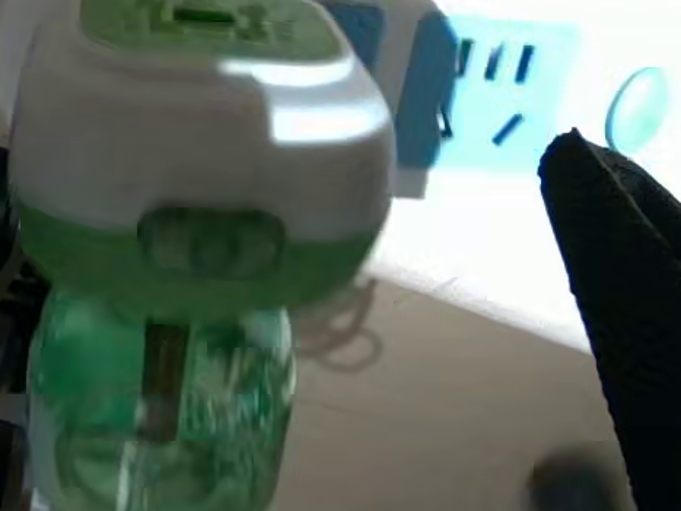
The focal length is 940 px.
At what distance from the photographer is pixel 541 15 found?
0.22 m

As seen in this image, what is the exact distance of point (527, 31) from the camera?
8.76 inches

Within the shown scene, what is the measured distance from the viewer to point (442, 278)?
0.25 m

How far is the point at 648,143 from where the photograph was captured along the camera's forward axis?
0.805ft

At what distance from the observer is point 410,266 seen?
9.89 inches

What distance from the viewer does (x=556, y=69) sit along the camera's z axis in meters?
0.23

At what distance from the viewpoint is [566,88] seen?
23.2cm

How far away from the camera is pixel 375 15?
21.0 centimetres

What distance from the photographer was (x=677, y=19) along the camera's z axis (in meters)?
0.23
